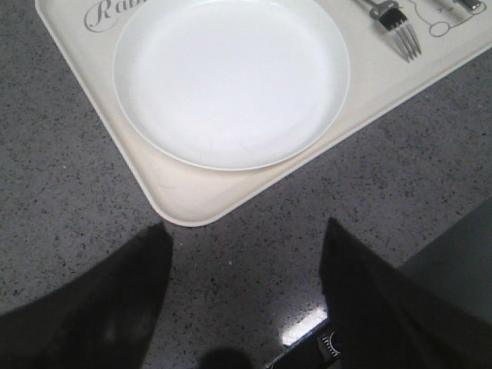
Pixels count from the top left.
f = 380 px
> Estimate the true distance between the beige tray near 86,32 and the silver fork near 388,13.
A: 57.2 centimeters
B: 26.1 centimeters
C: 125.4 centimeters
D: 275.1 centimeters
B
